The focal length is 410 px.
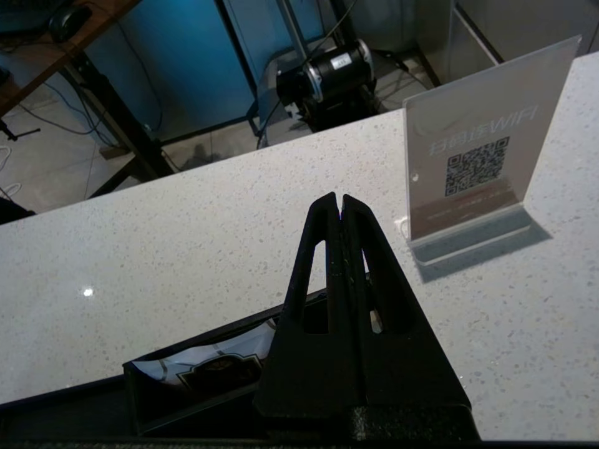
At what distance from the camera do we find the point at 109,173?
5.715ft

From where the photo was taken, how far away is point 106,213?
458 millimetres

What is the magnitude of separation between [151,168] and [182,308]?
1.128 metres

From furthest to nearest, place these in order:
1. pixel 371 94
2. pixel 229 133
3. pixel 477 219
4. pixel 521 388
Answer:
1. pixel 229 133
2. pixel 371 94
3. pixel 477 219
4. pixel 521 388

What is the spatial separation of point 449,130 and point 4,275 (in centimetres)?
47.1

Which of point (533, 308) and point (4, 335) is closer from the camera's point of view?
point (533, 308)

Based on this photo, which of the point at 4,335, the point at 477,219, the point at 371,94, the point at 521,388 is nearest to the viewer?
the point at 521,388

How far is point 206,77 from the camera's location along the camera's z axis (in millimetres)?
1537

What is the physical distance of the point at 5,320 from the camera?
0.409m

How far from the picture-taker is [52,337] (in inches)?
15.12

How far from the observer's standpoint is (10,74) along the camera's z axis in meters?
0.830

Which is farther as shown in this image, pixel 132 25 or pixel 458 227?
pixel 132 25

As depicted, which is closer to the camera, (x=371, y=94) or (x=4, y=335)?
(x=4, y=335)

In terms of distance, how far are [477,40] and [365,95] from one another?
0.340m

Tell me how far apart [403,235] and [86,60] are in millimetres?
1103

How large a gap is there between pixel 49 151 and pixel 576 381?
2200 millimetres

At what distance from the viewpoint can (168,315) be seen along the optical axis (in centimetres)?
36.7

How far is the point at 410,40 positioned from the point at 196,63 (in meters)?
0.835

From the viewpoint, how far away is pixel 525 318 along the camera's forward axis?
0.967 ft

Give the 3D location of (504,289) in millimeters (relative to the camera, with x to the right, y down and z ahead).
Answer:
(159, 50, 309)

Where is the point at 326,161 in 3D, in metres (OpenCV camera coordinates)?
(0.029, -0.065, 0.422)

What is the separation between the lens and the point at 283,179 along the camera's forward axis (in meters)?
0.423

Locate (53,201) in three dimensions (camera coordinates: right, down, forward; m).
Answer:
(-1.051, -0.098, 1.743)
